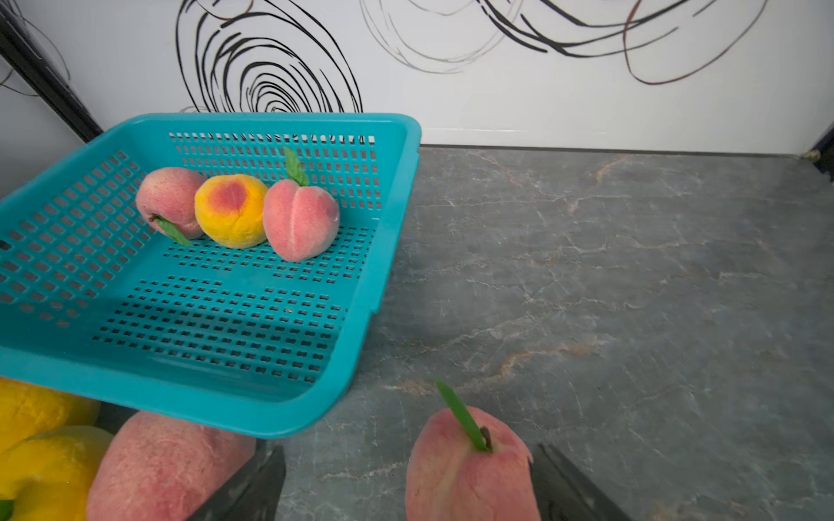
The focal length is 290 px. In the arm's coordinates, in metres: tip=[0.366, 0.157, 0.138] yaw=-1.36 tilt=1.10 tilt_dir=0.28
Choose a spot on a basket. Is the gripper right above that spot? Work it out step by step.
Basket: at (401, 180)
Where the gripper would land: (427, 450)
Gap right in the picture: about -0.013 m
Gap up in the picture: about 0.159 m
Picture right, in the arm's axes = (cos(yaw), sin(yaw)) = (cos(-1.36), sin(-1.36)) = (0.209, -0.978)
Picture up, in the arm's axes = (-sin(yaw), cos(yaw)) = (0.978, 0.209)
Move = gap right * picture right + gap up * picture up = -0.013 * (0.209, -0.978) + 0.159 * (0.978, 0.209) = (0.153, 0.046) m
New position = tip + move = (0.366, 0.157) + (0.153, 0.046) = (0.519, 0.203) m
Length of the move = sqrt(0.153^2 + 0.046^2) = 0.160 m
Lined up (within 0.02 m)? 0.160 >= 0.02, so no
